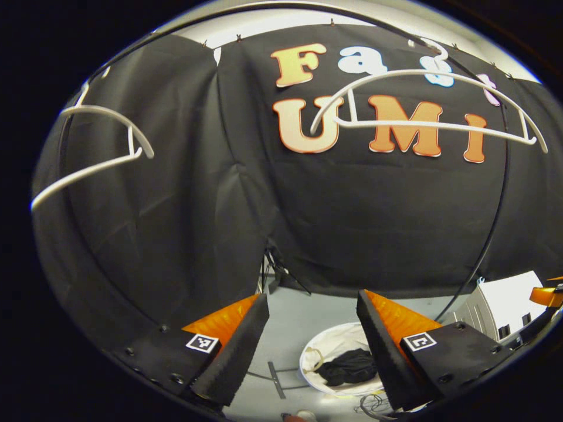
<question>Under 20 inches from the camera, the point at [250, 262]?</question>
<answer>no</answer>
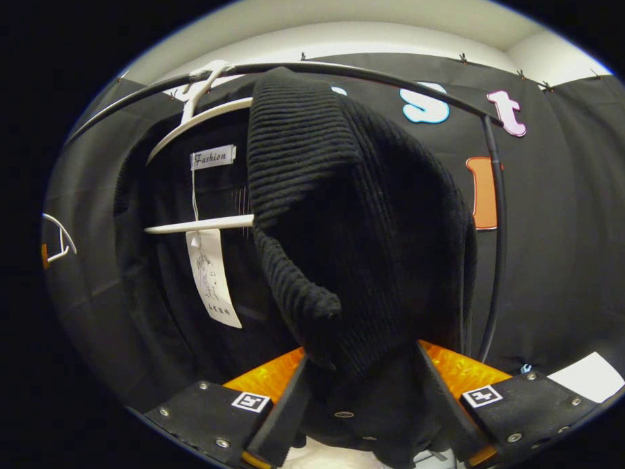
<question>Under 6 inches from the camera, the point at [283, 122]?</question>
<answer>yes</answer>
